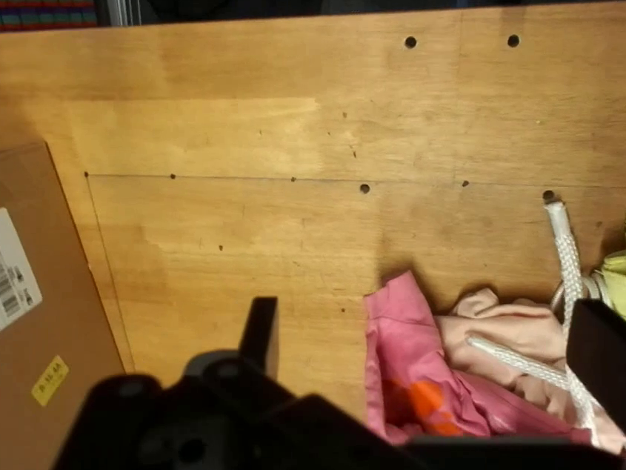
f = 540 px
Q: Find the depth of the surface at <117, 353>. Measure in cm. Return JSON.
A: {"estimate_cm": 66.7}
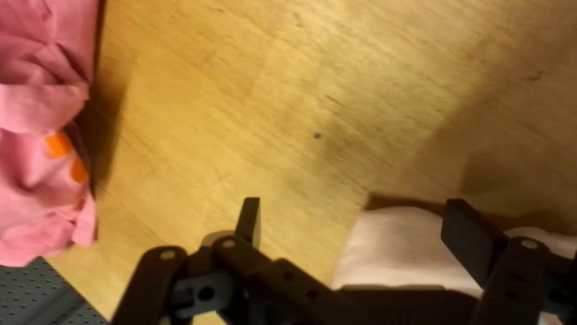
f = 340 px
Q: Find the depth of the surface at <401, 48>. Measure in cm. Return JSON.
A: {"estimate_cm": 18.1}
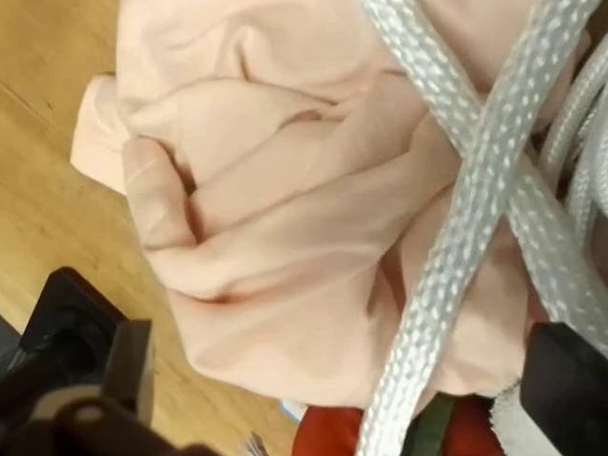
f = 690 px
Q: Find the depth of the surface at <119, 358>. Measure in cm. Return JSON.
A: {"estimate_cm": 13.1}
